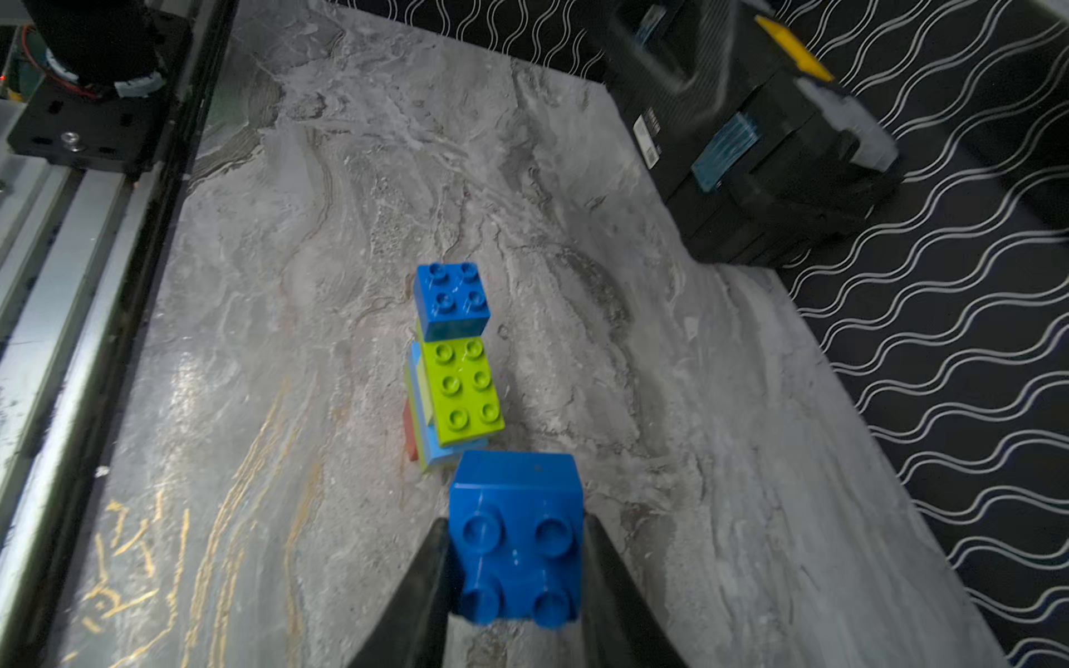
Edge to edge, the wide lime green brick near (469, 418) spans 0.031 m.
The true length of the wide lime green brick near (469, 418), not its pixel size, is 0.048 m.
